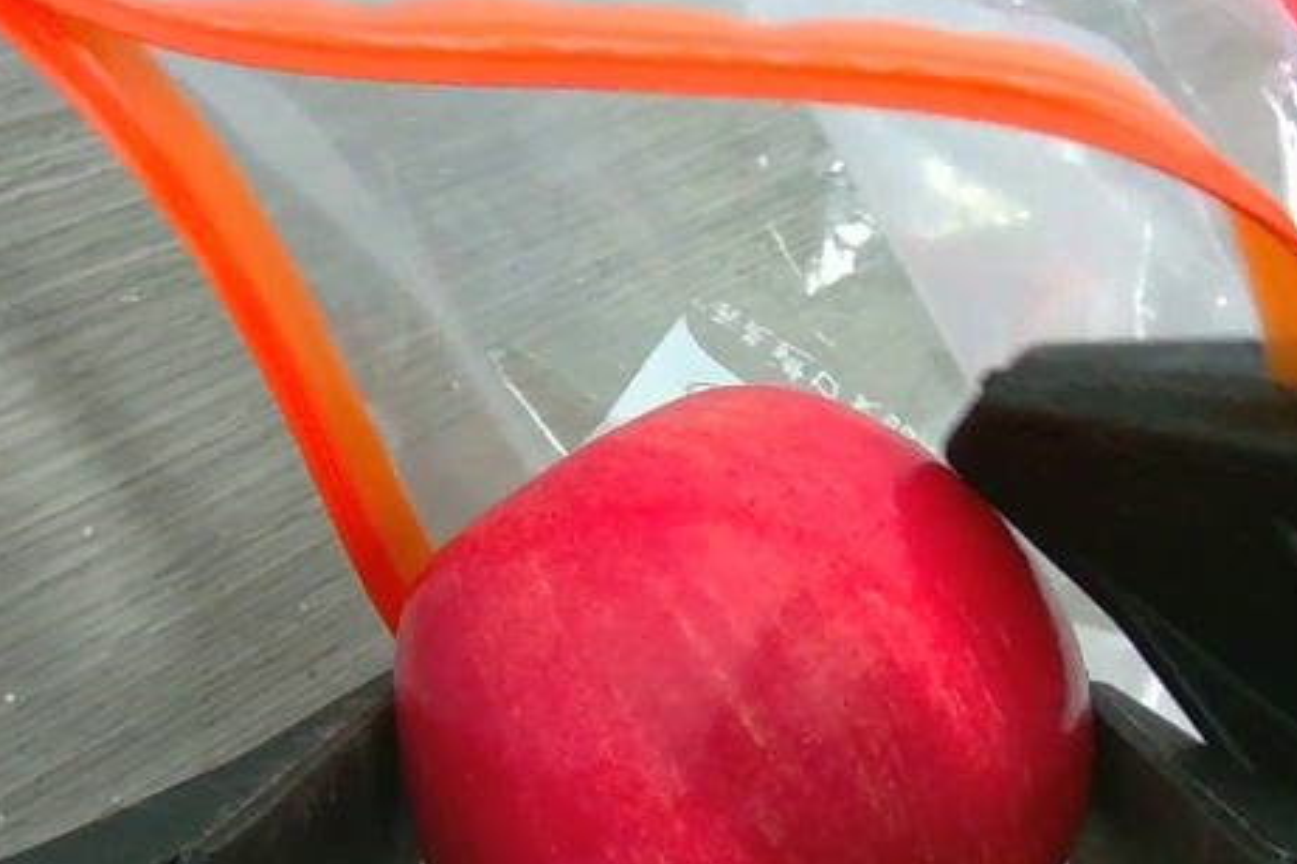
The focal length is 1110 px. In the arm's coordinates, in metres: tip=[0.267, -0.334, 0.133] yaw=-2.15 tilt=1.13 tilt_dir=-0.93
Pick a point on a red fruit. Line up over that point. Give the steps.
Red fruit: pixel (744, 713)
Spot straight below the gripper: (738, 702)
Offset right in the picture ~ -0.029 m
Offset up in the picture ~ -0.003 m
Picture right, in the arm's axes = (cos(yaw), sin(yaw)) = (cos(-2.15), sin(-2.15)) = (-0.547, -0.837)
Picture up, in the arm's axes = (-sin(yaw), cos(yaw)) = (0.837, -0.547)
Move = offset right * picture right + offset up * picture up = -0.029 * (-0.547, -0.837) + (-0.003) * (0.837, -0.547) = (0.013, 0.026) m
Target = tip + move = (0.267, -0.334) + (0.013, 0.026) = (0.280, -0.308) m
Length of the move = sqrt(0.013**2 + 0.026**2) = 0.029 m
Lined up before moving (within 0.02 m)? 0.029 >= 0.02, so no
